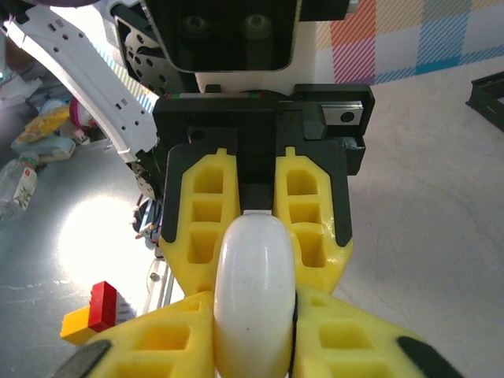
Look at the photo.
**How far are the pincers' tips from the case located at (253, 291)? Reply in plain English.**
The distance from the fingertips to the case located at (253, 291) is 2.7 cm.

